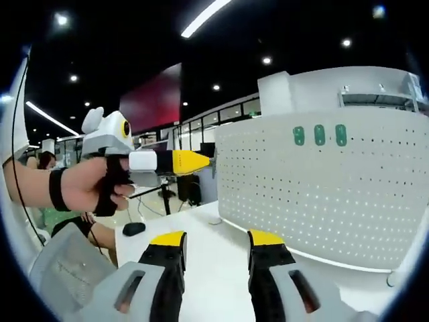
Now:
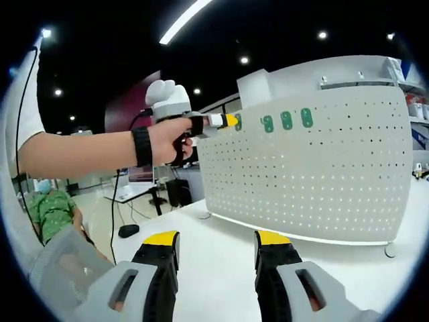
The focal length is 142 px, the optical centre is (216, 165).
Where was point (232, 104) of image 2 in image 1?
[251, 104]
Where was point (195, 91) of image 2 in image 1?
[214, 87]
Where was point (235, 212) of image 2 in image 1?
[244, 220]
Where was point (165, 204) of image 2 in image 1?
[173, 197]
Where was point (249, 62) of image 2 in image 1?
[271, 62]
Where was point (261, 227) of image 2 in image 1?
hidden
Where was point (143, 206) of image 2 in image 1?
[152, 197]
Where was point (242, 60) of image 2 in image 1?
[265, 60]
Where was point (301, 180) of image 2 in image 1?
[315, 200]
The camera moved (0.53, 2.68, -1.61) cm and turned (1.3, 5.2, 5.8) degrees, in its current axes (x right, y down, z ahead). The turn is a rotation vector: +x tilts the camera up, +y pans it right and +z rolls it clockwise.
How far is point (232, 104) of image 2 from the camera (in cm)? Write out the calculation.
Same point in image 1: (251, 104)
Lens distortion: too large to triangulate
Depth ≈ 387.0 cm
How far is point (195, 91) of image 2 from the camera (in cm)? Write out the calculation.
Same point in image 1: (214, 87)
Lens distortion: too large to triangulate
Depth ≈ 322.1 cm
